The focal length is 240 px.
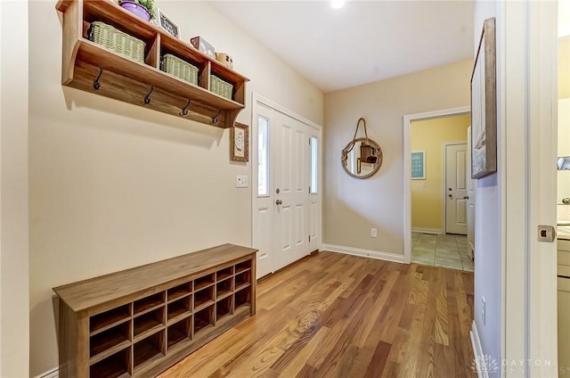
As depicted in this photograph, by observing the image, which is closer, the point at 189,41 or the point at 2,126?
the point at 2,126

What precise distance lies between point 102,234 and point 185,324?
77cm

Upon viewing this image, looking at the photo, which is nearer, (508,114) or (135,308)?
(508,114)

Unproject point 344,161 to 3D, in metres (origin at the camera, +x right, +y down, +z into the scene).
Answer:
(0.93, -0.43, 3.78)

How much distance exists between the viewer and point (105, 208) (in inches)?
56.2

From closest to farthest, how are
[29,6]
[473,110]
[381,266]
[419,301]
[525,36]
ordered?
[525,36], [29,6], [473,110], [419,301], [381,266]

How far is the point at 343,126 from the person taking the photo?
3.82 metres

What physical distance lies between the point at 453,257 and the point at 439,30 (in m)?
2.99

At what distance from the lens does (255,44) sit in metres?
2.58

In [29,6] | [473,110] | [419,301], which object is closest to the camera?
[29,6]

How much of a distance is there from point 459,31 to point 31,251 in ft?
12.1

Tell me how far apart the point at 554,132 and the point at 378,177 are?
2.74 m

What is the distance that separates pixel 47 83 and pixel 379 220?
3593 mm

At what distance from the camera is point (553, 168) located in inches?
32.8

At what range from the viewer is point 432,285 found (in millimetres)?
2551

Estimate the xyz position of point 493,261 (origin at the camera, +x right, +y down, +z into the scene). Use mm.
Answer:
(974, 338, 1126)

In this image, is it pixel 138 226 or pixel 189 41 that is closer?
pixel 138 226

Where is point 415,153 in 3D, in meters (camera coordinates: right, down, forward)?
(3.06, -0.82, 5.66)

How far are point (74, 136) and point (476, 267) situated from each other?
272 centimetres

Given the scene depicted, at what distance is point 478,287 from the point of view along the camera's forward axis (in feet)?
5.26

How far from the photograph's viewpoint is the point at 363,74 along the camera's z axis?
333cm

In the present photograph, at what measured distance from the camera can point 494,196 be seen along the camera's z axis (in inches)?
43.8

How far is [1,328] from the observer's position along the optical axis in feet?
3.03
